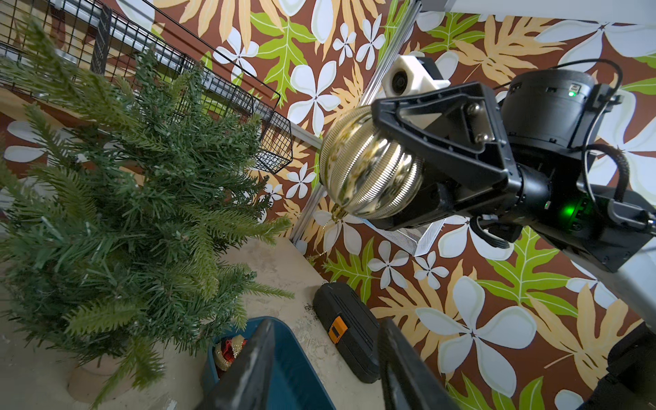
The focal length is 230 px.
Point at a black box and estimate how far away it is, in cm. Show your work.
Pixel: (338, 302)
Edges: (333, 342), (374, 317)
Size in pixels = sqrt((374 - 333)^2 + (342 - 317)^2) = 48 px
True size ≈ 13.4 cm
Distance from the camera = focal length * true size / size in pixels = 230 * 13.4 / 48 = 64.2 cm
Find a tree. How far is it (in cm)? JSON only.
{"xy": [155, 281], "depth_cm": 22.4}
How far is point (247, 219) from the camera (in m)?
0.240
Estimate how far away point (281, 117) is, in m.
0.645
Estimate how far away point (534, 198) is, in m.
0.197
